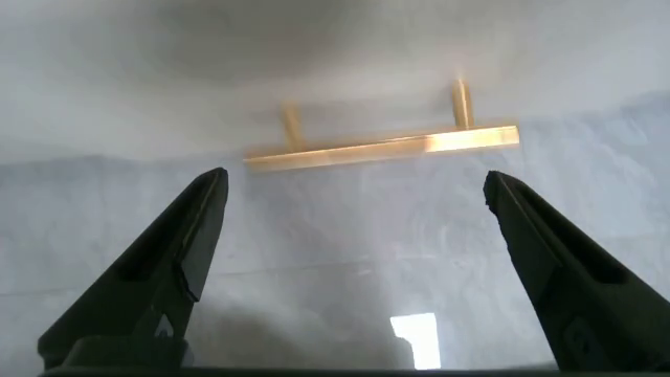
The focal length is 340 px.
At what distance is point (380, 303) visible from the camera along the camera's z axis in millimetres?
300

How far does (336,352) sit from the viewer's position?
0.923ft

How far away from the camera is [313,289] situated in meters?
0.302

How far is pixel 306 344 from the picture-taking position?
0.944 ft

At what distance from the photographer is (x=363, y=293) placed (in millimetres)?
295

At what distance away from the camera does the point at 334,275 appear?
0.298 meters
